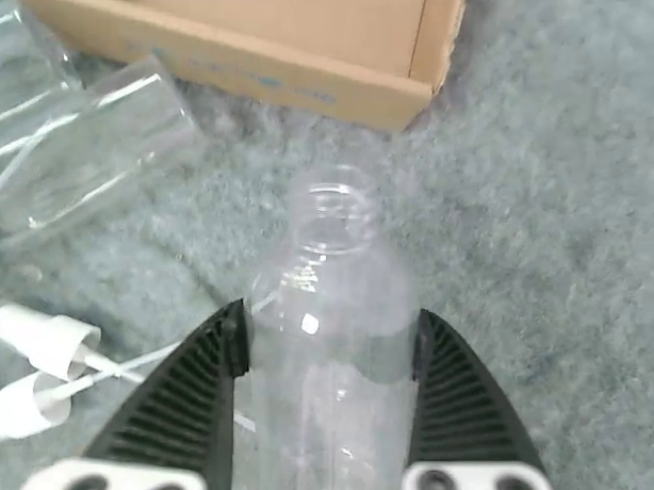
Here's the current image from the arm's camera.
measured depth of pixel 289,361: 139 millimetres.
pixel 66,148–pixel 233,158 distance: 73 millimetres.
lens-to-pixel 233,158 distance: 227 millimetres.
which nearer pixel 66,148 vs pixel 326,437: Pixel 326,437.
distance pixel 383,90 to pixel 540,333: 144 millimetres.
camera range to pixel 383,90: 182 millimetres.
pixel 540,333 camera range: 236 millimetres.
